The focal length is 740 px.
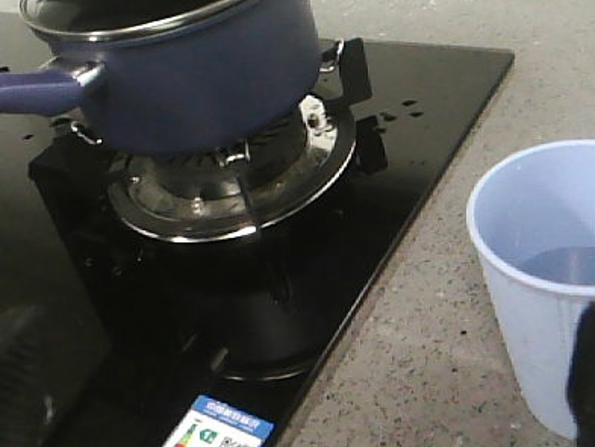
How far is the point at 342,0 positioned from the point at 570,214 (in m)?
0.434

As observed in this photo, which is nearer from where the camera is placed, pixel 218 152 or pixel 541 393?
pixel 541 393

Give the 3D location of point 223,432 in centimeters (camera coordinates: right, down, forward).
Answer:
(-3.4, 9.7, 36.0)

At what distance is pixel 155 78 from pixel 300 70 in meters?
0.088

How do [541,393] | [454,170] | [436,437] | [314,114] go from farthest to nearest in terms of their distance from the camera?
[314,114] > [454,170] > [436,437] > [541,393]

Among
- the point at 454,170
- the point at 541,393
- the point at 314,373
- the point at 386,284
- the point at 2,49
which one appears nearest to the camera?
the point at 541,393

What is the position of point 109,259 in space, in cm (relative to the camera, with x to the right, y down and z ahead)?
(-11.9, 2.2, 47.8)

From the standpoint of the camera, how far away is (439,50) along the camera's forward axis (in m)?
0.565

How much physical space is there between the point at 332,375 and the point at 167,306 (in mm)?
111

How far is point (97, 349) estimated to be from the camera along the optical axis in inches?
16.56

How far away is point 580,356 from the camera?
0.106 metres

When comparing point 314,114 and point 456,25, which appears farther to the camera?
point 456,25

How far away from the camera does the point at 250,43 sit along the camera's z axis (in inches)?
15.64

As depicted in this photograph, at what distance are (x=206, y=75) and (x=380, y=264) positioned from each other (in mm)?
142

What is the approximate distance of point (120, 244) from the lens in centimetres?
48.6

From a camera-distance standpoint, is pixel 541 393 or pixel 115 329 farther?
pixel 115 329

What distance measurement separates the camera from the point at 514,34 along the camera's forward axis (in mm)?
570

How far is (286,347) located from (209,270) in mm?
83

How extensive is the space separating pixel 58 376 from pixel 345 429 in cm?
16.3

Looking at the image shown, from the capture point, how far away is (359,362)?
0.378m

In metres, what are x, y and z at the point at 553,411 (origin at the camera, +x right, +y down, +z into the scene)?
(0.105, 0.077, 0.312)

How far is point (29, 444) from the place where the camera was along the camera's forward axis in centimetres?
10.0

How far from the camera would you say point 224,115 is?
1.361 ft
